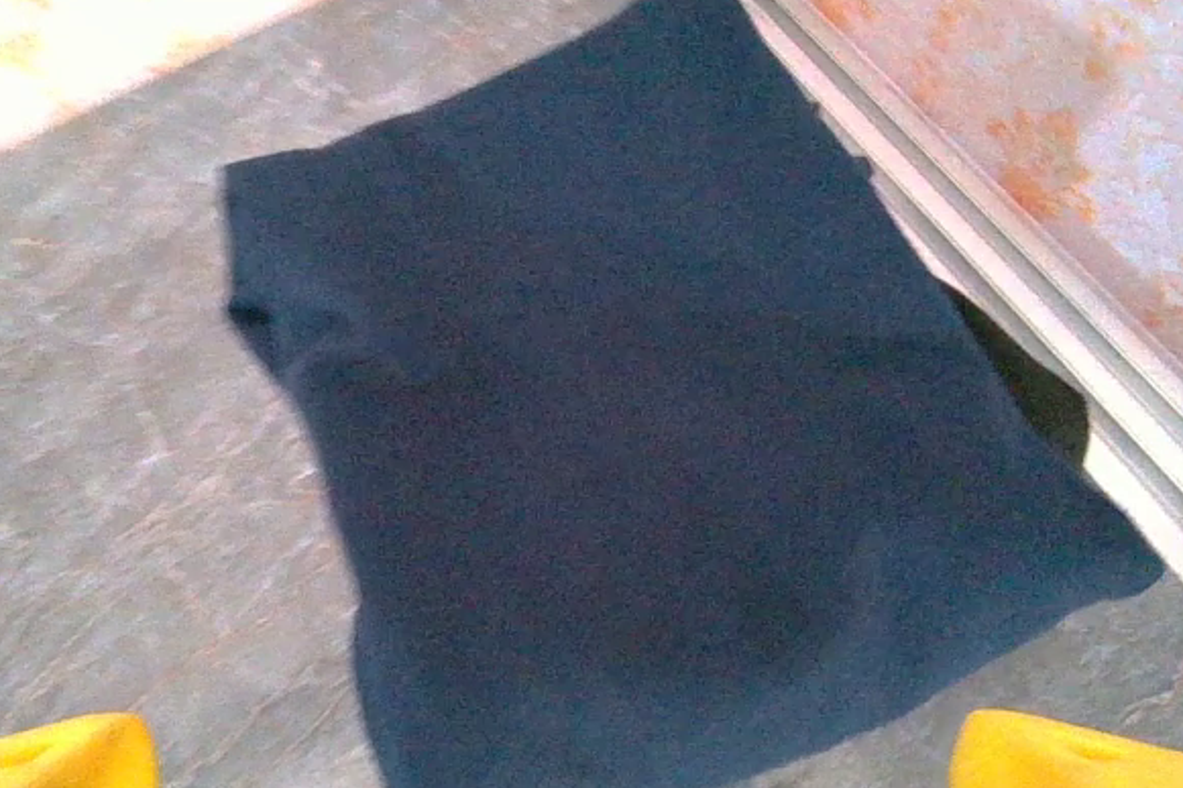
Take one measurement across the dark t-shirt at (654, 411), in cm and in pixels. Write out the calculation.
Physical span ≈ 19.3 cm
Opposite edges: (505, 77), (807, 751)
Span in pixels = √((807 - 505)² + (751 - 77)²) = 739 px
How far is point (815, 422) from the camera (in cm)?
18.5
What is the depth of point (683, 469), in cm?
18.5
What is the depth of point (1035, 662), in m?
0.215
